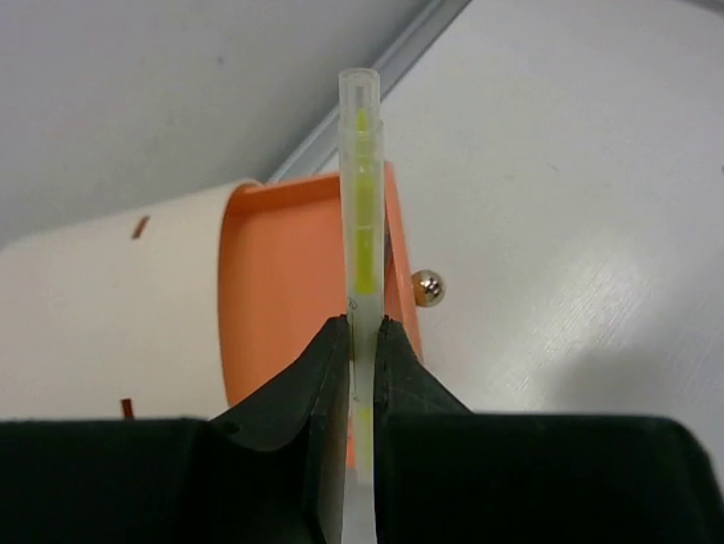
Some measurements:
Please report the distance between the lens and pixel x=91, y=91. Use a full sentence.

Relative to the camera, pixel x=91, y=91 sits at a depth of 43.2 cm.

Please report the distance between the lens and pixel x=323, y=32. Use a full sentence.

Relative to the camera, pixel x=323, y=32 sits at a depth of 58.7 cm.

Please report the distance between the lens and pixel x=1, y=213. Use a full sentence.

Relative to the camera, pixel x=1, y=213 sits at a depth of 43.3 cm.

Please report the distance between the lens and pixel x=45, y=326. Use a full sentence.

Relative to the camera, pixel x=45, y=326 sits at a depth of 29.7 cm.

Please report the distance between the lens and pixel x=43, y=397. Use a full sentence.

Relative to the camera, pixel x=43, y=397 sits at a depth of 28.6 cm.

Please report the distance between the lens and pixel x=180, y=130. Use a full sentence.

Relative to the camera, pixel x=180, y=130 sits at a depth of 51.9 cm.

